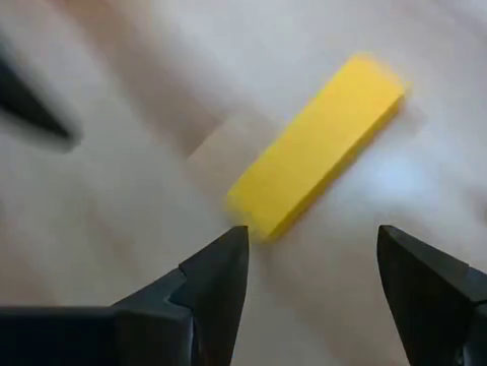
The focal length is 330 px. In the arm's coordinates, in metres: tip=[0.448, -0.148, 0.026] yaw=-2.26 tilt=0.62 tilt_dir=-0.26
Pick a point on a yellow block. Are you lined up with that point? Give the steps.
Yellow block: at (329, 132)
Spot straight below the gripper: (323, 242)
Error right in the picture ≈ 0.006 m
Error up in the picture ≈ 0.040 m
Picture right, in the arm's axes = (cos(yaw), sin(yaw)) = (cos(-2.26), sin(-2.26)) = (-0.636, -0.772)
Picture up, in the arm's axes = (-sin(yaw), cos(yaw)) = (0.772, -0.636)
Move = error right × picture right + error up × picture up = 0.006 × (-0.636, -0.772) + 0.040 × (0.772, -0.636) = (0.027, -0.030) m
Goal = tip + move = (0.448, -0.148) + (0.027, -0.030) = (0.475, -0.178) m
Length of the move = √(0.027² + (-0.030)²) = 0.040 m
Lined up (within 0.02 m)? 0.040 ≥ 0.02, so no
